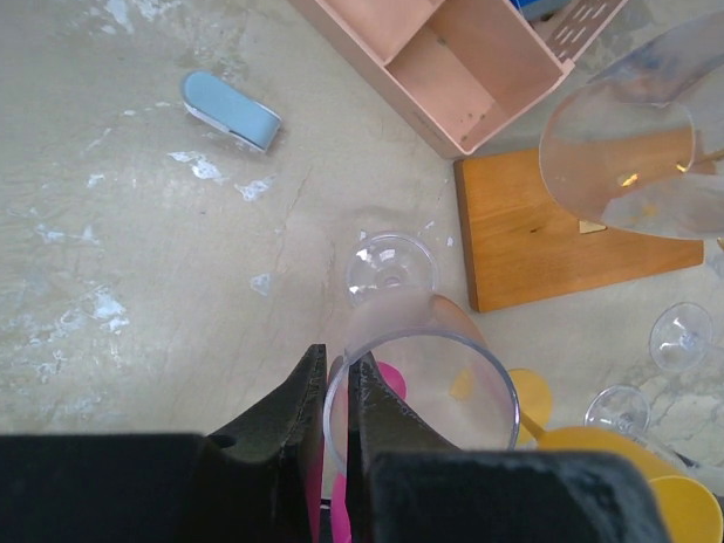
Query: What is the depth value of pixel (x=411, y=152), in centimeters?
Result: Approx. 34.9 cm.
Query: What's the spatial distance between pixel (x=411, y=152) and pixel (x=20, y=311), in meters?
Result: Approx. 0.304 m.
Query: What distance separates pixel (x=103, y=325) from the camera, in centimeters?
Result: Approx. 33.0 cm.
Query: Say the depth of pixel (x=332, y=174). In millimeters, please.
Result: Approx. 341 mm.
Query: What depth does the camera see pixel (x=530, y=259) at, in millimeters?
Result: Approx. 360 mm.
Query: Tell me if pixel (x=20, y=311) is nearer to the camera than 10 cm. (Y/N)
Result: N.
